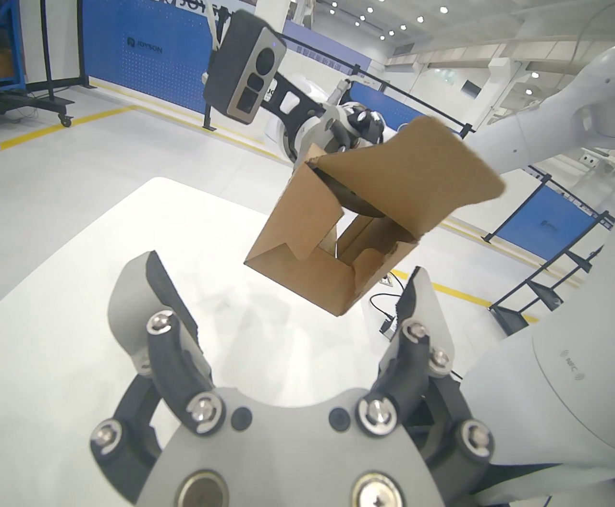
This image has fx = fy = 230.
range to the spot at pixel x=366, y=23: 4543 mm
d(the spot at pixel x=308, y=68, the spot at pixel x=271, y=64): 2808 mm
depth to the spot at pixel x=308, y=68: 2301 mm
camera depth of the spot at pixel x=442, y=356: 77 mm
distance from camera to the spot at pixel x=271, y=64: 166 mm
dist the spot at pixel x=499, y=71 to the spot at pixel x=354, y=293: 6118 mm
